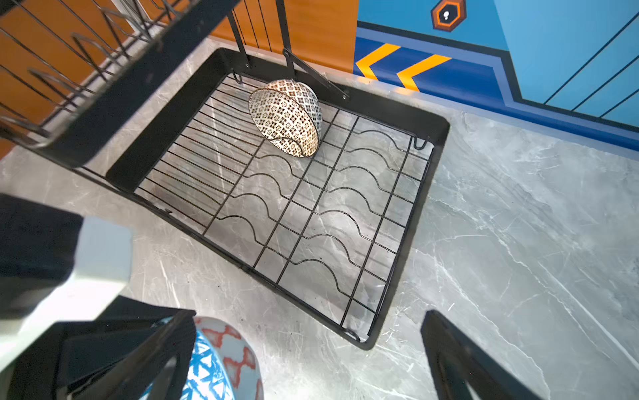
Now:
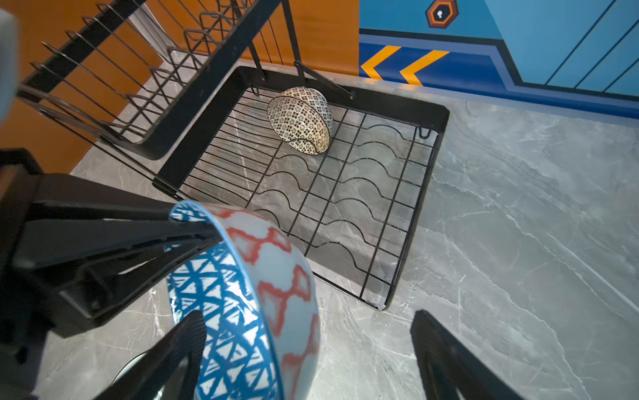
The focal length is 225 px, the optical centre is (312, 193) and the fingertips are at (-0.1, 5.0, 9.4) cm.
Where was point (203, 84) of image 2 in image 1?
[152, 67]
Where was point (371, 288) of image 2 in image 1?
[354, 313]
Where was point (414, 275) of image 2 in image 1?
[400, 300]
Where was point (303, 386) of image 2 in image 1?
out of view
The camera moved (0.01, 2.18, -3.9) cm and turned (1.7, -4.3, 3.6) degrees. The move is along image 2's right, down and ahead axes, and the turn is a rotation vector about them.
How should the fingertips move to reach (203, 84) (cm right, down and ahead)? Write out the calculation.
Same point in image 1: (152, 67)
Lens distortion: small
Corrected for the turn = (152, 67) rotated by (-1.7, 4.3, -3.6) degrees = (172, 91)
Parallax in x = 172 - 203 = -31 px
Pixels from centre = 172 - 312 = -140 px
Depth = (focal length * move right - pixels from centre * move ahead) / parallax = (225 * 0.01 - (-140) * (-3.9)) / (-31) = (2.25 - 546) / (-31) = -543.75 / (-31) = 17.5 cm
Right of the camera ~ -8.4 cm
Down from the camera ~ -7.9 cm
Offset = (right, down, depth) - fingertips = (-8.4, -7.9, 17.5) - (-0.1, 5.0, 9.4) = (-8.3, -12.9, 8.1) cm
Would closing now pinch that exact spot? no
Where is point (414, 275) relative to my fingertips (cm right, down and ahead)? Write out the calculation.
Same point in image 1: (400, 300)
Lens distortion: small
Corrected for the turn = (400, 300) rotated by (-1.7, 4.3, -3.6) degrees = (429, 306)
Parallax in y = 306 - 275 = 31 px
Pixels from centre = 306 - 193 = 113 px
Depth = (focal length * move down - pixels from centre * move ahead) / parallax = (225 * 2.18 - 113 * (-3.9)) / 31 = (490.5 - (-440.7)) / 31 = 931.2 / 31 = 30.0 cm
Right of the camera ~ 13.8 cm
Down from the camera ~ 10.3 cm
Offset = (right, down, depth) - fingertips = (13.8, 10.3, 30.0) - (-0.1, 5.0, 9.4) = (13.9, 5.3, 20.6) cm
Would closing now pinch that exact spot? no
